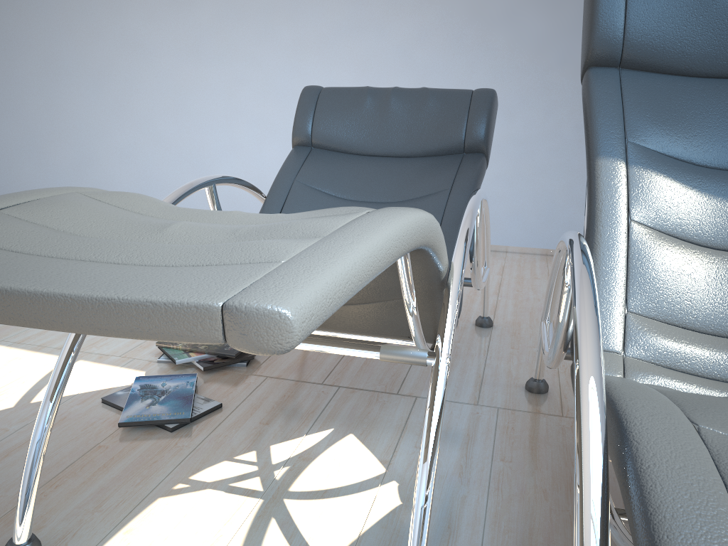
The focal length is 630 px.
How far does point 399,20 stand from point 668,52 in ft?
8.87

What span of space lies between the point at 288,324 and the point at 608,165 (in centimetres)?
105

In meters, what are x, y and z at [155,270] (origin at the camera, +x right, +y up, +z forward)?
(-0.23, 0.00, 0.70)

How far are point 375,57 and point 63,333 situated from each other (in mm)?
2570

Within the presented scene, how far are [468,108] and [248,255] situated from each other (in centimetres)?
166

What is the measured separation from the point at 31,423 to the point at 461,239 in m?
1.29

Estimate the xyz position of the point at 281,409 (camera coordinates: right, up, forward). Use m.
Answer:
(-0.25, -0.40, 1.87)

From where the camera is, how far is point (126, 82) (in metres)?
4.49

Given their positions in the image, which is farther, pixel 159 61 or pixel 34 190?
pixel 159 61

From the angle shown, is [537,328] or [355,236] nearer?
[355,236]

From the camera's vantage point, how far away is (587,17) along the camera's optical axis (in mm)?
1537

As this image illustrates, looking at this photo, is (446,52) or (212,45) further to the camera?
(212,45)

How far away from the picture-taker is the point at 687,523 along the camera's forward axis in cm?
53

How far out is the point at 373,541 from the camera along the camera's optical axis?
1303 mm

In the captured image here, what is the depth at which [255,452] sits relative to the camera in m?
1.63

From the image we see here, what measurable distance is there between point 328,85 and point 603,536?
3.87m

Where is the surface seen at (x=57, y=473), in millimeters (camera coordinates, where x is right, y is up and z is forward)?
(-733, -481, 1511)

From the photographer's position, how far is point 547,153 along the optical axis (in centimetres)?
389

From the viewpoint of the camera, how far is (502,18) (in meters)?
3.77

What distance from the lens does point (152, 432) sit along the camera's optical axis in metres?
1.71

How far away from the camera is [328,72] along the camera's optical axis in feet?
13.5

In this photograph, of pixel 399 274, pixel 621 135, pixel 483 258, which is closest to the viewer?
pixel 399 274

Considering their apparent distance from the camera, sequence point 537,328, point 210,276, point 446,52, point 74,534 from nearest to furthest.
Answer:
1. point 210,276
2. point 74,534
3. point 537,328
4. point 446,52
